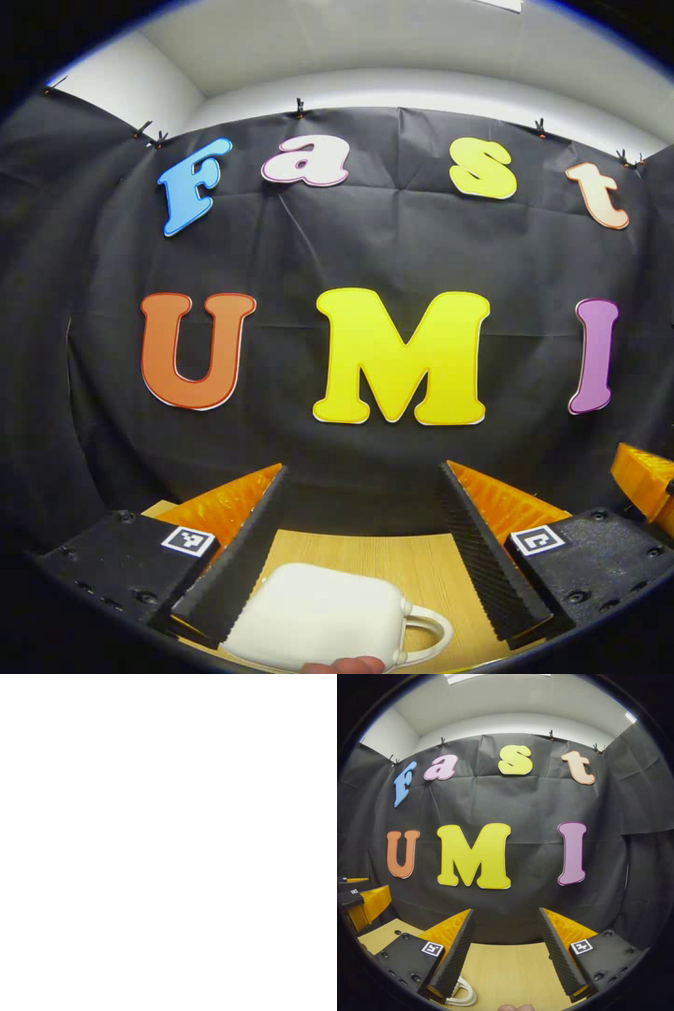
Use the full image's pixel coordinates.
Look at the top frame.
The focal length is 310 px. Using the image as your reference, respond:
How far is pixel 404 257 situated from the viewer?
55.1cm

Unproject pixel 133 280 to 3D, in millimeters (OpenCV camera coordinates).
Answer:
(-510, -158, 601)

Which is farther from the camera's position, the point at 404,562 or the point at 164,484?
the point at 164,484

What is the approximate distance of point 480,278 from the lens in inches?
21.10

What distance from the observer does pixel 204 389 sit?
1.831 ft

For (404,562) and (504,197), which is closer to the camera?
(404,562)

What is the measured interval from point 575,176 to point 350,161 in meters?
0.658

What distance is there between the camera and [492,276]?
0.535 m

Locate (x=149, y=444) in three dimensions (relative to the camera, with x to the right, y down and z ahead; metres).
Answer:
(-0.447, 0.278, 0.548)

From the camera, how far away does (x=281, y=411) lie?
0.540m

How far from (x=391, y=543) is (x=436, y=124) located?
121.6cm

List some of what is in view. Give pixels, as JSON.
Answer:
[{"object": "suitcase", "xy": [322, 617]}]

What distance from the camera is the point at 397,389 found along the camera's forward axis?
523 millimetres

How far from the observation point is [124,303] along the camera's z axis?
592mm

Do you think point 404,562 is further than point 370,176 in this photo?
No

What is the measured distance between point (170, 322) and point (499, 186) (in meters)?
0.848

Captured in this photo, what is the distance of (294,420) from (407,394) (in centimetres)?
21.9

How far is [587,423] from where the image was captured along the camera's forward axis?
1.567ft
